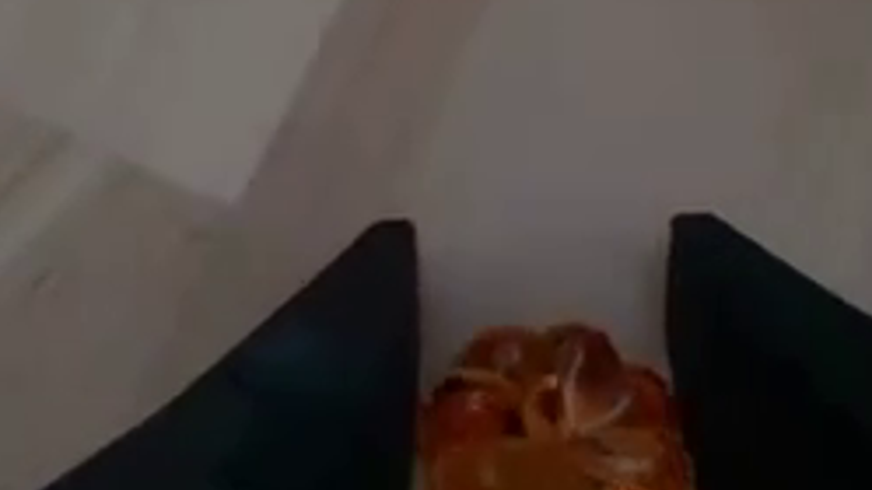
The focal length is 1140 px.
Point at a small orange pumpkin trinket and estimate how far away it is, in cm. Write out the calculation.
Location: (548, 460)
Opposite edges: (425, 466), (684, 454)
Size in pixels = sqrt((684 - 425)^2 + (466 - 454)^2) = 259 px
Real size: about 2.1 cm
Depth = focal length * real size / size in pixels = 1140 * 2.1 / 259 = 9.2 cm
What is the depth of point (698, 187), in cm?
10.1
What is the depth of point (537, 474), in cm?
9.0
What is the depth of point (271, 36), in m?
0.109
